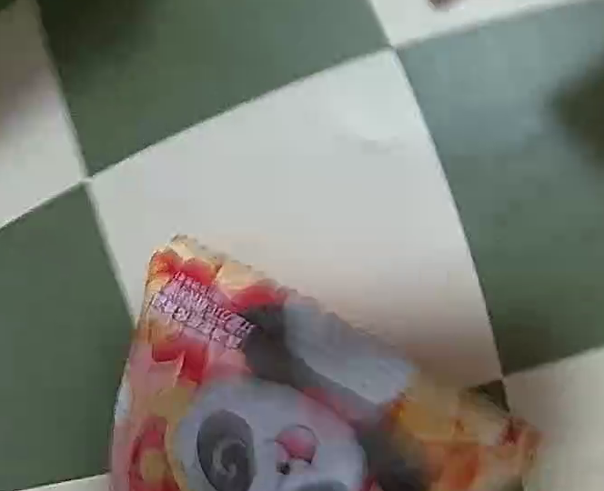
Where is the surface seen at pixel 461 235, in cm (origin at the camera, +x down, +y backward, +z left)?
(-0.3, -10.4, -3.0)

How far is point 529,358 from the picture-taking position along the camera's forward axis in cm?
10.2

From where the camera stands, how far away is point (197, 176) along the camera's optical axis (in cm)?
11.4

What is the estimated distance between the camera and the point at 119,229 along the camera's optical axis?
0.386 feet

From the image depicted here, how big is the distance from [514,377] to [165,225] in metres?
0.08

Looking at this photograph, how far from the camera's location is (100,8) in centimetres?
11.9

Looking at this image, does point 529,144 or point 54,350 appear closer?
point 529,144

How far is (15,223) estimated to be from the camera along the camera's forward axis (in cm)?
12.4

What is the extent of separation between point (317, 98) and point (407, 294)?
42mm

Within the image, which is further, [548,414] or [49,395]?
[49,395]

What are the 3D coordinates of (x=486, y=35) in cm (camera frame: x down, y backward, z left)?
(-4.3, -10.4, -3.7)

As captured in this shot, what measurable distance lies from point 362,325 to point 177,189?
47 millimetres

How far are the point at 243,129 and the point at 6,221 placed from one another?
6.4 centimetres

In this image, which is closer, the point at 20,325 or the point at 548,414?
the point at 548,414

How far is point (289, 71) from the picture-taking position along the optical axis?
0.360 feet

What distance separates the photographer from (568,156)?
0.330 ft

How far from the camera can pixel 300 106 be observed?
0.359ft
